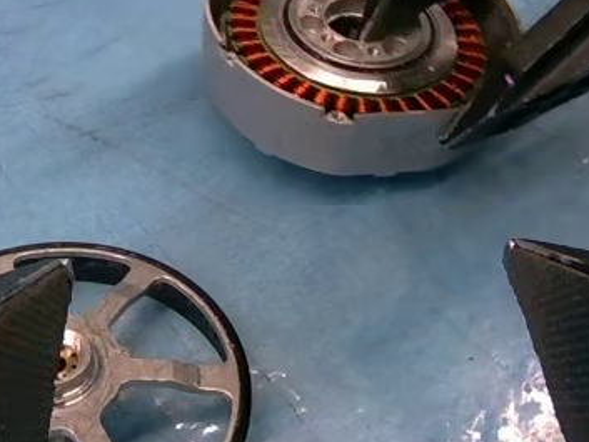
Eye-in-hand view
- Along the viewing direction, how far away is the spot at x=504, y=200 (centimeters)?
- 20.8 cm
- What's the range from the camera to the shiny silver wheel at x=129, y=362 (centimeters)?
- 15.7 cm
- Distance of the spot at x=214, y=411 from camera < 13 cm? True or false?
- false
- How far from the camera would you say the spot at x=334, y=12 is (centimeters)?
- 21.0 cm
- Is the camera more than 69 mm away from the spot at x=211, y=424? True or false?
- true
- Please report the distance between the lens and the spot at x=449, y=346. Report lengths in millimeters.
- 179 mm
